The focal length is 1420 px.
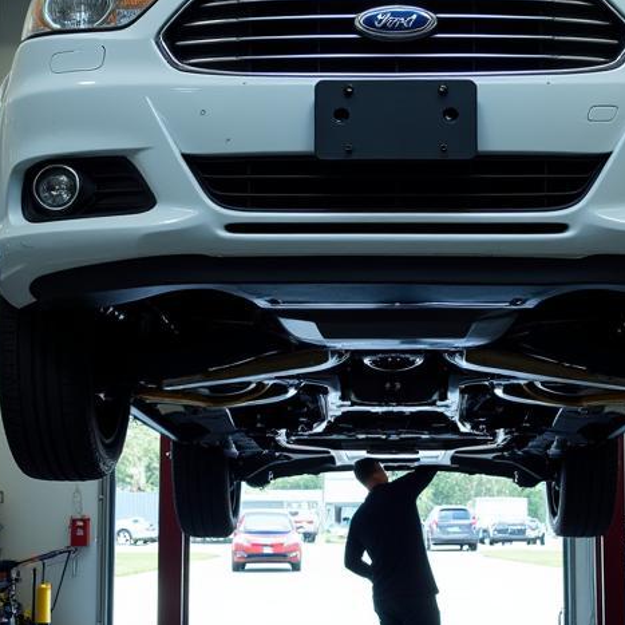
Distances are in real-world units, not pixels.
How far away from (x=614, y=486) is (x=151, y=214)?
4686 millimetres

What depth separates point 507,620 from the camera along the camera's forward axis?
48.4 feet

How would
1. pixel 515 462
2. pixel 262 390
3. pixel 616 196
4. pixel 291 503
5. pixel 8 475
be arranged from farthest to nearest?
pixel 291 503
pixel 8 475
pixel 515 462
pixel 262 390
pixel 616 196

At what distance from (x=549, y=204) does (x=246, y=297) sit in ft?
2.17

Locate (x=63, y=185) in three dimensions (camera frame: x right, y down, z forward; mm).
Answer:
(-490, -252, 2828)

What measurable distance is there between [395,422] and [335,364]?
1.53 meters

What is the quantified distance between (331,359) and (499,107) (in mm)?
1209

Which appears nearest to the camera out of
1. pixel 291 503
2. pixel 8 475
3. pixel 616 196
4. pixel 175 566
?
pixel 616 196

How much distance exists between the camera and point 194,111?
2.70m

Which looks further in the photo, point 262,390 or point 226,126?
point 262,390

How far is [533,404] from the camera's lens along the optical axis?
15.0 feet

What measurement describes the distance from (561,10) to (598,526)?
14.4 ft

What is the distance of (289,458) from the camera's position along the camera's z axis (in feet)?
22.2

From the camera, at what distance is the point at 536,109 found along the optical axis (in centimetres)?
265

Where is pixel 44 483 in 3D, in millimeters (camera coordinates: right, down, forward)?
(-2384, 1527, 12895)

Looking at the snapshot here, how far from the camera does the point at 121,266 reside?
2.82 m

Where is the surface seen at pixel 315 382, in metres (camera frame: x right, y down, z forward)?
(0.01, 0.21, 4.23)

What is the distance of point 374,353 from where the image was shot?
12.6ft

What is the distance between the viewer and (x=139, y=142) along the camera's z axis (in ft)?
8.90

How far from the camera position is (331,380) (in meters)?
4.23

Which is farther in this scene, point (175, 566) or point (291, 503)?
point (291, 503)

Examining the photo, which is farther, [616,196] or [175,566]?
[175,566]

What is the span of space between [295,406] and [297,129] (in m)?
2.30
